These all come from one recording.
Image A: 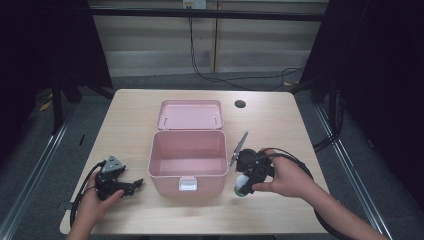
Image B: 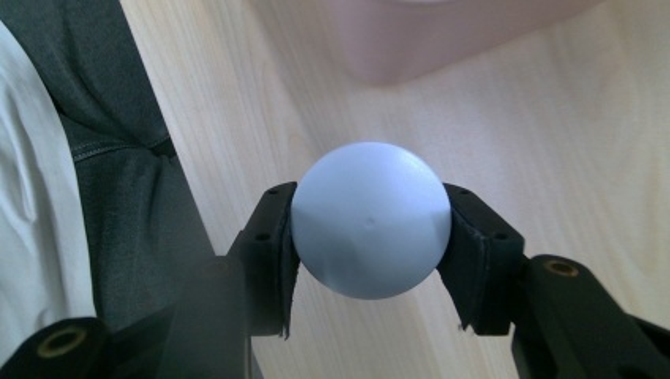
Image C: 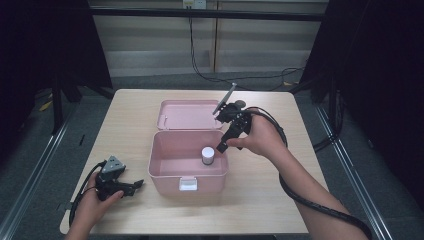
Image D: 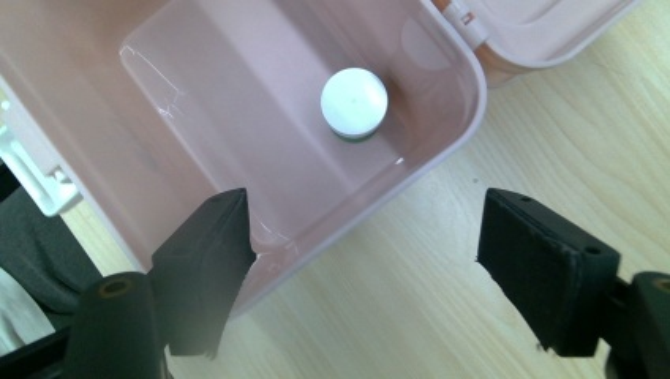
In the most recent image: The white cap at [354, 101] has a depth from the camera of 8 inches.
